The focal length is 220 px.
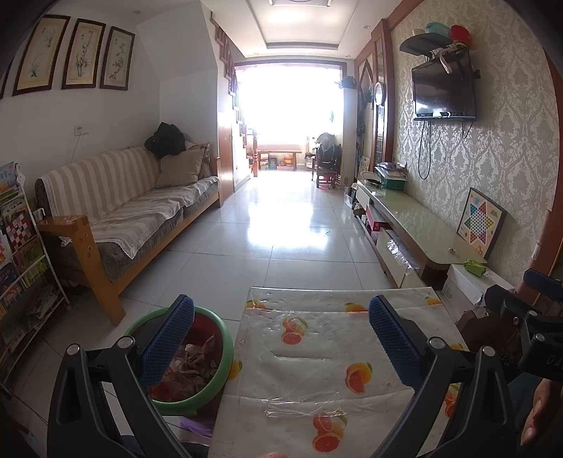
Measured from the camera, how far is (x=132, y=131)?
1.705m

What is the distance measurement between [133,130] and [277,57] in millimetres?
2859

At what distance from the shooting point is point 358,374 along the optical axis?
0.328 meters

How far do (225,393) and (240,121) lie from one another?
355.9cm

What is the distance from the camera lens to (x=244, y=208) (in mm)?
2462

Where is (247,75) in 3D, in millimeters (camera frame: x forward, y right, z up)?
(3398, -698, 3221)

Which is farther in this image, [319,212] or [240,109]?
[240,109]

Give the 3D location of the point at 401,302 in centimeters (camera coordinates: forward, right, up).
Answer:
(49.7, 31.9, -17.3)

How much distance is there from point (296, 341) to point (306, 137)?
181.93 inches

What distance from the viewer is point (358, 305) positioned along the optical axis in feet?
1.645

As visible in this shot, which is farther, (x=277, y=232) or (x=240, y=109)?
(x=240, y=109)

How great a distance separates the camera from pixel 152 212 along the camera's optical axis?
123.5cm

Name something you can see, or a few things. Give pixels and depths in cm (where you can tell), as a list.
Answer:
- book rack (21, 268)
- green-rimmed red bin (211, 384): 27.5 cm
- striped sofa (123, 211): 130.7 cm

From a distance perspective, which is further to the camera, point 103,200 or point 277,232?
point 277,232

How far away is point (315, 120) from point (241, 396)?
4.565 m

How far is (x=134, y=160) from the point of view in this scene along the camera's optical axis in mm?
1550

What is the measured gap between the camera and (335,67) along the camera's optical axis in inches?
117.45

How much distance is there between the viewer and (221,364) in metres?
0.306
